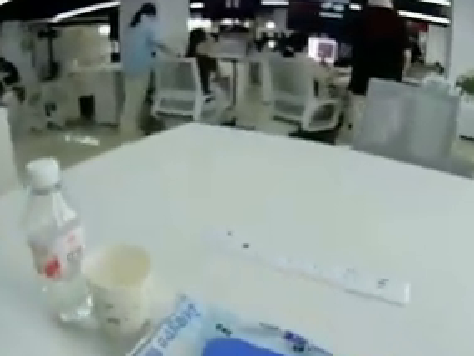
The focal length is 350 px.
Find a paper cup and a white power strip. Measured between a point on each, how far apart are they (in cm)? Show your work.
Paper cup: at (118, 270), depth ~ 35.1 cm
White power strip: at (358, 281), depth ~ 41.8 cm
Offset in the image plane ~ 28.8 cm
Depth offset = 41.8 - 35.1 = 6.7 cm
Distance = sqrt(offset in the image plane**2 + depth offset**2) = sqrt(28.8**2 + 6.7**2) = 29.6 cm
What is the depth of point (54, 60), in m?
4.50
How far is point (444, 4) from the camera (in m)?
3.70
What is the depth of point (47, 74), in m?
4.67
